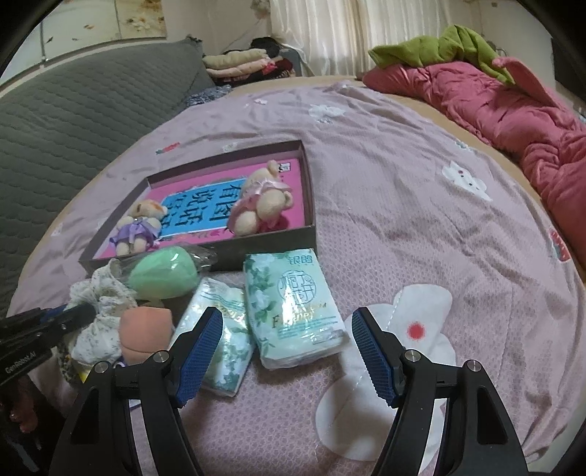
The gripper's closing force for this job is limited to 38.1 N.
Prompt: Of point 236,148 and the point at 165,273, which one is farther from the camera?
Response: Point 236,148

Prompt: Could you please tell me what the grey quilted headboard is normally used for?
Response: It is normally used to support and cushion someone's back or head at the end of a bed.

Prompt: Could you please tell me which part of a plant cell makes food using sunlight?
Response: The chloroplast

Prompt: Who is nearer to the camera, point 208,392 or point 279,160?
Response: Point 208,392

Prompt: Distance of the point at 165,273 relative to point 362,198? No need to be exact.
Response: 211 millimeters

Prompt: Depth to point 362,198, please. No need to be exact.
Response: 241 millimeters

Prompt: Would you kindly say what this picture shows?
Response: It shows black gripper fingers over a bed with soft toys, an open box and green-and-white patterned packs on it.

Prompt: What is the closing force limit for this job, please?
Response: The closing force is limited to 38.1 N.

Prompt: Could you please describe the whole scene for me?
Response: A bed with a greyish patterned sheet holds a dark open box with a pink and blue inside, along with soft toys and green-and-white packs. Pink and green bedding is bunched up on the right, and a grey quilted headboard stands on the left. Curtains and a small stack of folded cloths can be seen in the background, while black gripper fingers reach in from the bottom.

